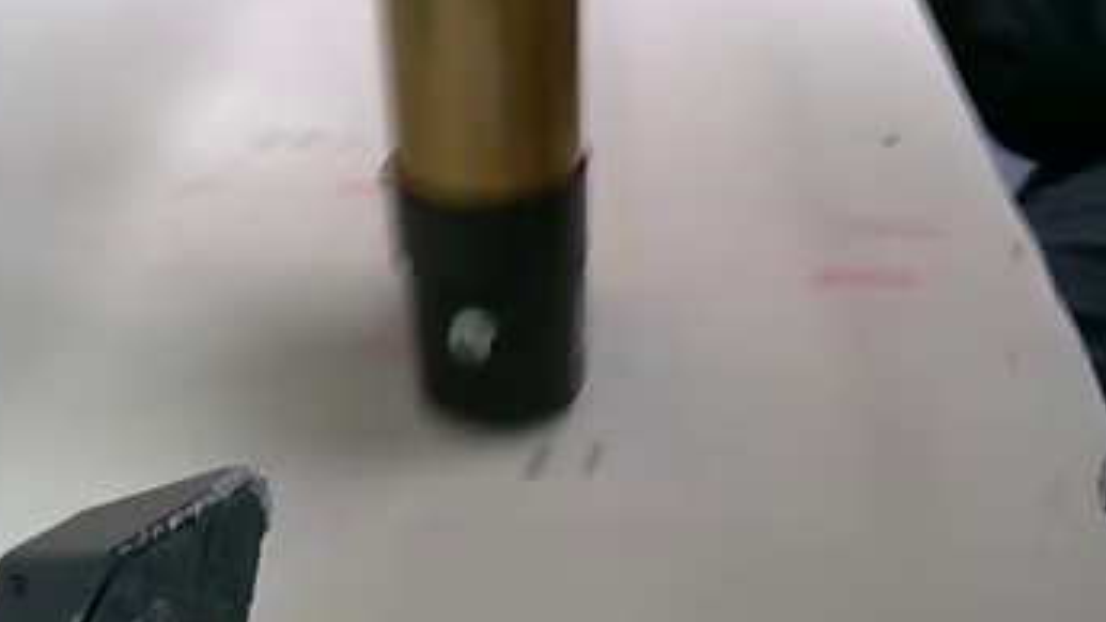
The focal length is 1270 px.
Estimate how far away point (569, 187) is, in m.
0.18
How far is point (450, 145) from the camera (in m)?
0.17
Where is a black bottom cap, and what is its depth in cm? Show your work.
Pixel: (492, 267)
Opposite edges: (410, 297), (580, 294)
Size in pixels = √((580 - 410)² + (297 - 294)²) = 170 px
Physical size ≈ 2.6 cm
Depth = focal length · physical size / size in pixels = 1270 · 2.6 / 170 = 19.4 cm
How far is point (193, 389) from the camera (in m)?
0.20
